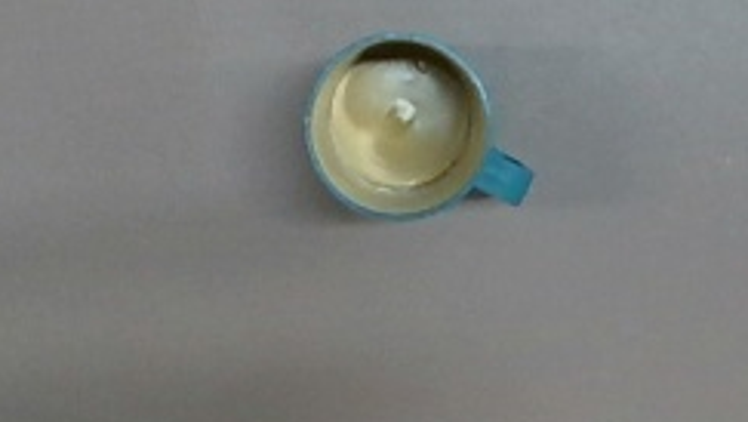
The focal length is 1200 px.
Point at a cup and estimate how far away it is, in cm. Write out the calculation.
Position in the image: (410, 133)
Opposite edges: (305, 140), (488, 116)
Size in the image = √((488 - 305)² + (140 - 116)²) = 185 px
True size ≈ 9.1 cm
Distance from the camera = focal length × true size / size in the image = 1200 × 9.1 / 185 = 59.0 cm
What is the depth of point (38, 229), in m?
0.622
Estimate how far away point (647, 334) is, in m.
0.630
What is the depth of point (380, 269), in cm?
62.6
